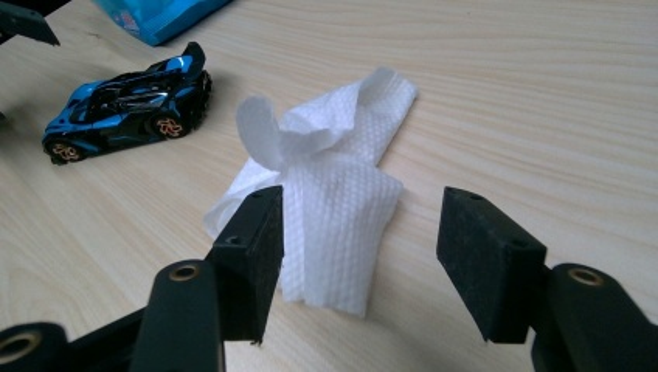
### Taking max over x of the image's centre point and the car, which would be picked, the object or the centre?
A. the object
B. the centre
B. the centre

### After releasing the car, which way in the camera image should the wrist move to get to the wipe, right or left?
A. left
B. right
B. right

